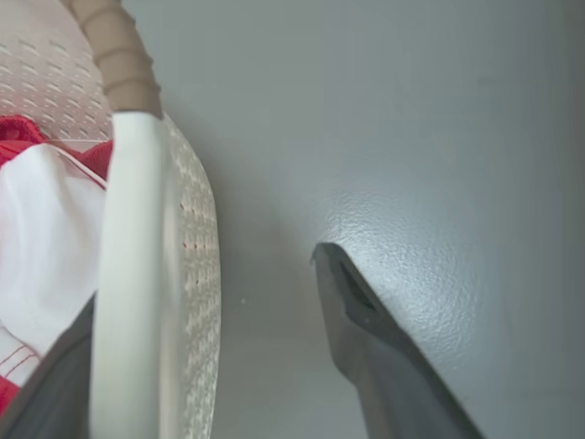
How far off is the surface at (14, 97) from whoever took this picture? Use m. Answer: 0.161 m
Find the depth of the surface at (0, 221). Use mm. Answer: 147 mm
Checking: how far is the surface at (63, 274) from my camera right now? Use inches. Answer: 5.8 in
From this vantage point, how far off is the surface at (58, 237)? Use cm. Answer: 14.7 cm
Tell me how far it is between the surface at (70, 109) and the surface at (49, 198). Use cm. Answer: 4.6 cm
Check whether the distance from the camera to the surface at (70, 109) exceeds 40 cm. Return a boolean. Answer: False
